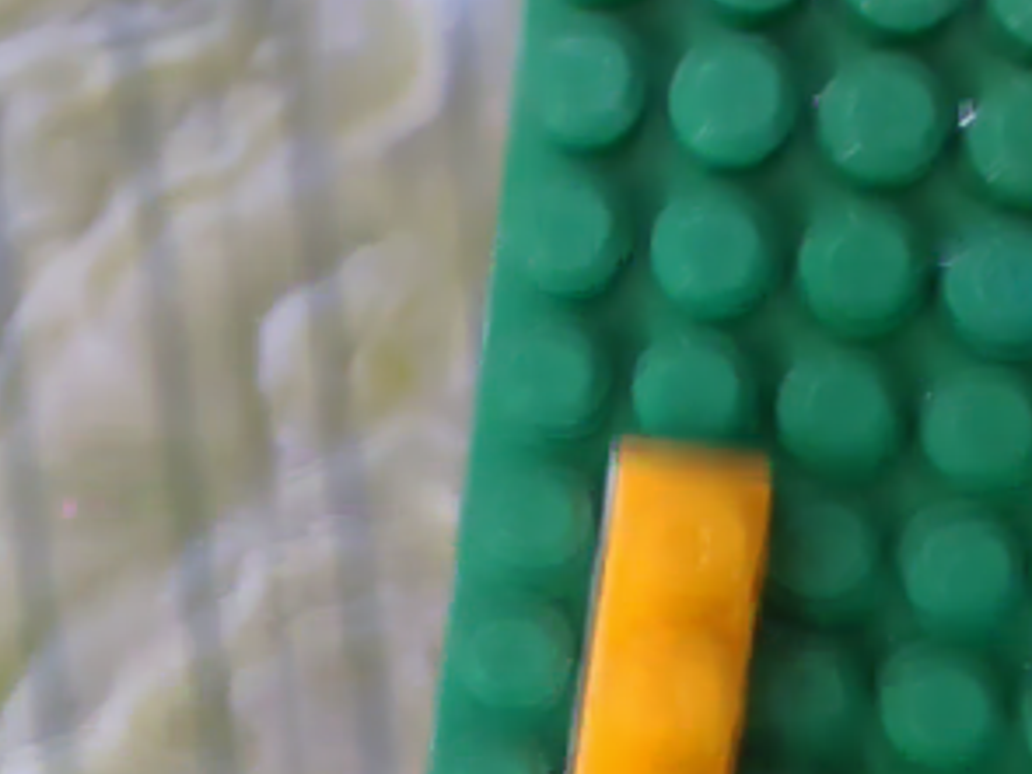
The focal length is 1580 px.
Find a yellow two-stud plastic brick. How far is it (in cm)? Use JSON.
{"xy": [690, 495], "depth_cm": 31.2}
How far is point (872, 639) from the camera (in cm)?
34.6
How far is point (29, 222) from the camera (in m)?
0.392
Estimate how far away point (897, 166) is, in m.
0.329
